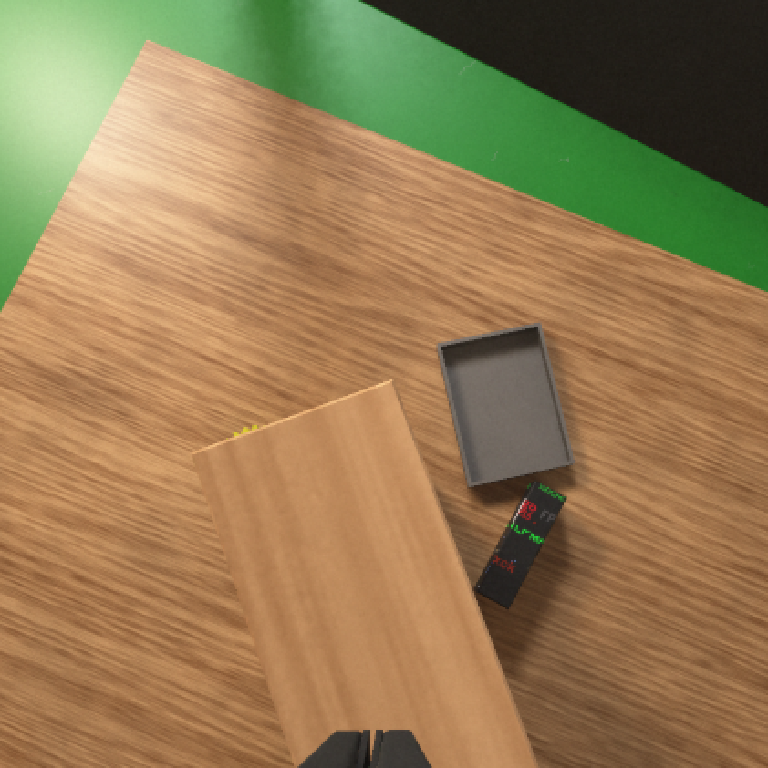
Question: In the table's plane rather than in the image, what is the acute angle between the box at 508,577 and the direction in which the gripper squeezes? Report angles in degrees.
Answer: approx. 61 degrees

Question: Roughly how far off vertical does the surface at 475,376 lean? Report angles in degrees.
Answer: approx. 90 degrees

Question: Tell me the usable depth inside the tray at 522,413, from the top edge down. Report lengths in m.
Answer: approx. 0.008 meters

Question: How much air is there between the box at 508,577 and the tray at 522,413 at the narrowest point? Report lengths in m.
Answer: approx. 0.005 meters

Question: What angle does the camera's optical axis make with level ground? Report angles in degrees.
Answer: approx. 78 degrees

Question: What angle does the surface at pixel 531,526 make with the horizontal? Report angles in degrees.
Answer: approx. 0 degrees

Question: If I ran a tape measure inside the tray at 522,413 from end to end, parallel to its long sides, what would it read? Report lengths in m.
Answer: approx. 0.071 meters

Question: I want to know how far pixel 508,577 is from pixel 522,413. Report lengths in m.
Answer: approx. 0.086 meters

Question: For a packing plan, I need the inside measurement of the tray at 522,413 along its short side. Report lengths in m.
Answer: approx. 0.051 meters

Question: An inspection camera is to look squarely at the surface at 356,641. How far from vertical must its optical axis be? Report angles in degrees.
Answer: approx. 0 degrees

